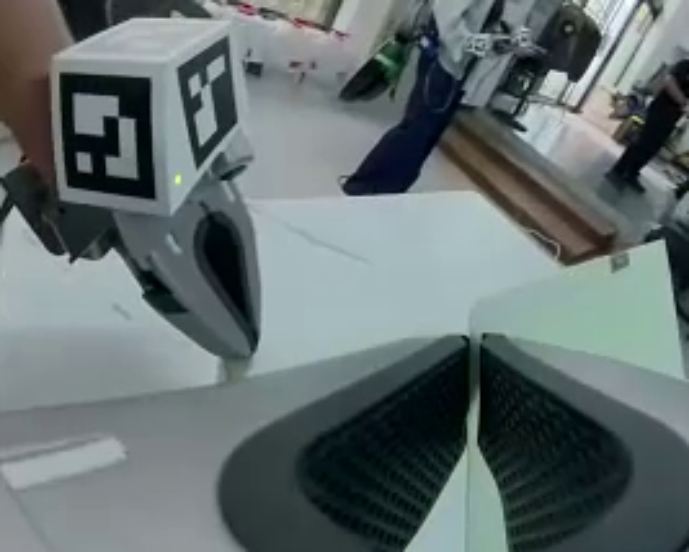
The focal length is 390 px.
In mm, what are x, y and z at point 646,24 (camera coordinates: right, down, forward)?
(3923, -3227, 3380)

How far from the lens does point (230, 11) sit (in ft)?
7.227

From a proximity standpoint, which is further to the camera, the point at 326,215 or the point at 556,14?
the point at 556,14

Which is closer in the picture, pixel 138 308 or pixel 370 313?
pixel 138 308

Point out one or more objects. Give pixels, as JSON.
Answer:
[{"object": "green cover", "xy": [571, 300]}]

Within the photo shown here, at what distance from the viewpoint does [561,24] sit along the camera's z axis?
3.128m

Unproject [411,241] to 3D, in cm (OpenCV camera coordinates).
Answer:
(9.2, -4.7, 55.2)

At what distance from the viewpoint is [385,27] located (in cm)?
235.5

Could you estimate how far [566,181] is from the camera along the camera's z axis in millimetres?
2674

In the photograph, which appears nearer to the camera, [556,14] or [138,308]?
[138,308]

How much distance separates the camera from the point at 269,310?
1.313 feet

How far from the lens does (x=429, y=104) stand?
1.566 meters

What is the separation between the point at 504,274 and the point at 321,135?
6.742 feet

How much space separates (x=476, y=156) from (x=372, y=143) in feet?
2.782

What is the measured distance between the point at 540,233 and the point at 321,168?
1.396 meters

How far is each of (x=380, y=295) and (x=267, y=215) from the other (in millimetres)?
167

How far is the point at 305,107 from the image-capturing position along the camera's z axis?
2574 millimetres

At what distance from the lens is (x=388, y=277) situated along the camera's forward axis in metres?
0.486
